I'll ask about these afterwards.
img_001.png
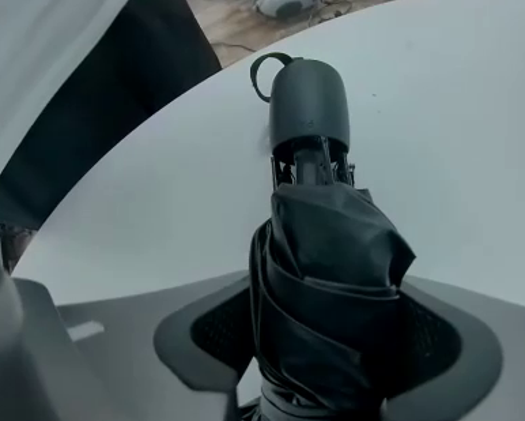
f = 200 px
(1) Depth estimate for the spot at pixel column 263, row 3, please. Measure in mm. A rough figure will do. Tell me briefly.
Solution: 853 millimeters or so.
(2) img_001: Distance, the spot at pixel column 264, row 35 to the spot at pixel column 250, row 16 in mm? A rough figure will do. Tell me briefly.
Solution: roughly 283 millimeters
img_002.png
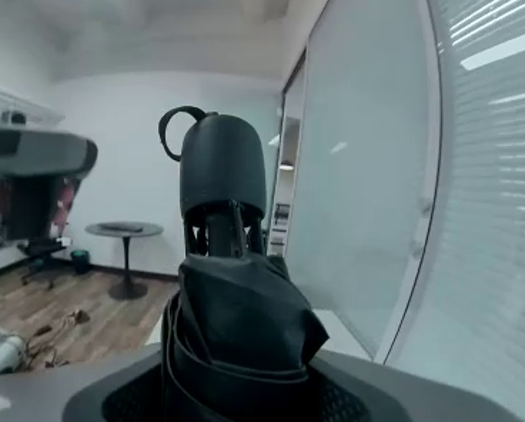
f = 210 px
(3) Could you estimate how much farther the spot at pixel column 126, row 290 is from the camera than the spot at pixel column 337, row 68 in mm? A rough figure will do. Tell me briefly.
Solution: That's about 882 millimeters.
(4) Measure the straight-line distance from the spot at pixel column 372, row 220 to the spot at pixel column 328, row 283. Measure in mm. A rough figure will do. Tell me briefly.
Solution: roughly 353 millimeters
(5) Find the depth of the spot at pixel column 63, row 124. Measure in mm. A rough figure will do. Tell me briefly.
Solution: Its depth is about 2100 millimeters.
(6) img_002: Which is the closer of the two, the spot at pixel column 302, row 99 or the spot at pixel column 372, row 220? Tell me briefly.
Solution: I'd say the spot at pixel column 372, row 220.
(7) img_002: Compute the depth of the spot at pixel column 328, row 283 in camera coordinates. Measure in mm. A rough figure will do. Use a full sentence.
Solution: The spot at pixel column 328, row 283 sits about 865 millimeters away.
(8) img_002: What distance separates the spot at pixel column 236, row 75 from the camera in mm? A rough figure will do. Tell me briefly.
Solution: Approximately 2377 millimeters.
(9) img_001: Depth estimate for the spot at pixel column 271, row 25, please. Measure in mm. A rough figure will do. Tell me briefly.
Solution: 1038 millimeters.
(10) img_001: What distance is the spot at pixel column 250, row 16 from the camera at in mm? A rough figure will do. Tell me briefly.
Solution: It's about 1115 millimeters away.
